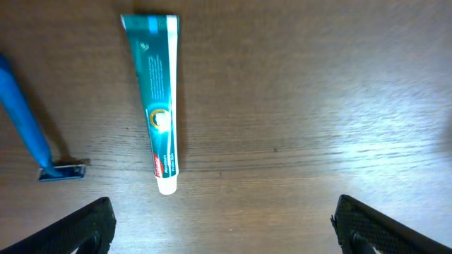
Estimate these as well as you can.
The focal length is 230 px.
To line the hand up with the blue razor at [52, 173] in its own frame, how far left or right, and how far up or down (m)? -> left by 0.150 metres and down by 0.050 metres
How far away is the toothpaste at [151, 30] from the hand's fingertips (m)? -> about 0.118 metres
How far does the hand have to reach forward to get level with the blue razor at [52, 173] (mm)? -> about 88 millimetres
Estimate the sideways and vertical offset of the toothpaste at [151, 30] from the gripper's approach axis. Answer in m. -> left by 0.047 metres and up by 0.064 metres
